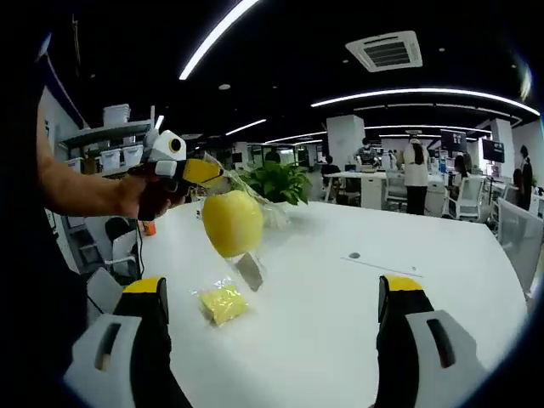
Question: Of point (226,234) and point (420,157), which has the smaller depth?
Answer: That would be point (226,234).

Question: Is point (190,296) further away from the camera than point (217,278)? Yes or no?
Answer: No

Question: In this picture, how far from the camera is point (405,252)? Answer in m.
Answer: I'd estimate 0.484 m.

